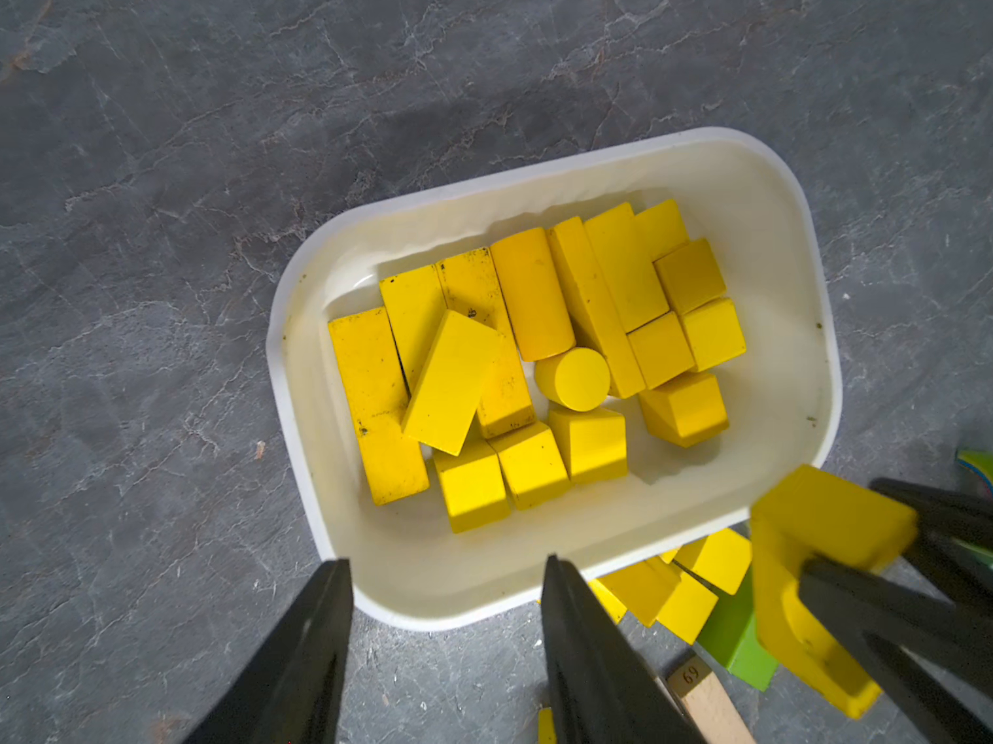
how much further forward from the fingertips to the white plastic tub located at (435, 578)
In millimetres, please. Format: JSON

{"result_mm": 67}

